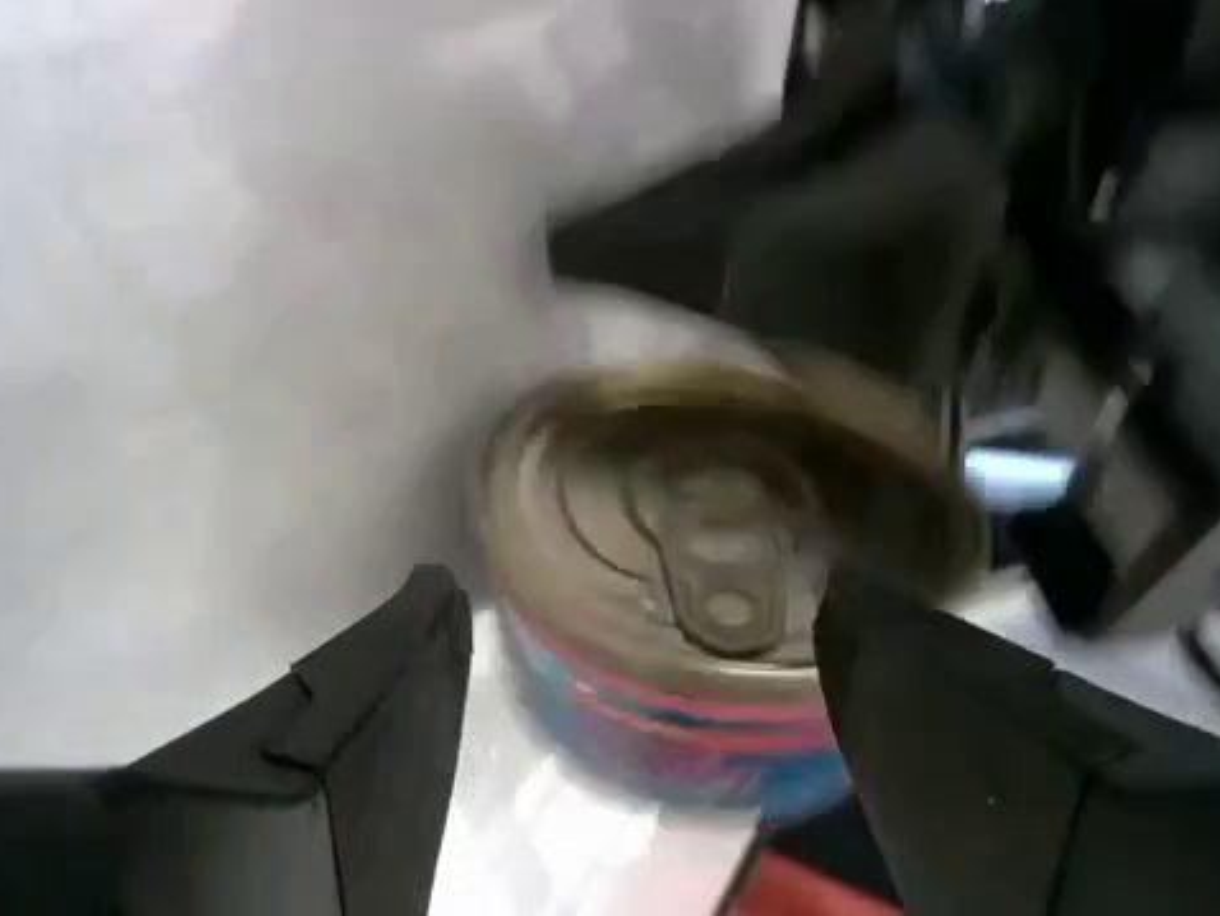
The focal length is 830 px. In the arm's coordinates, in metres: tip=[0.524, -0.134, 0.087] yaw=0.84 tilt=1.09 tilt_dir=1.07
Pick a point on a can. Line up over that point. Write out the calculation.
Can: at (690, 480)
Where the gripper would land: (325, 557)
Gap right in the image ≈ 0.049 m
Gap up in the image ≈ 0.008 m
Image right, in the arm's axes = (cos(yaw), sin(yaw)) = (cos(0.84), sin(0.84)) = (0.667, 0.745)
Image up, in the arm's axes = (-sin(yaw), cos(yaw)) = (-0.745, 0.667)
Move = gap right × image right + gap up × image up = 0.049 × (0.667, 0.745) + 0.008 × (-0.745, 0.667) = (0.027, 0.042) m
New position = tip + move = (0.524, -0.134) + (0.027, 0.042) = (0.551, -0.092) m
Distance to move = √(0.027² + 0.042²) = 0.050 m
Already lined up (within 0.02 m)? 0.050 ≥ 0.02, so no
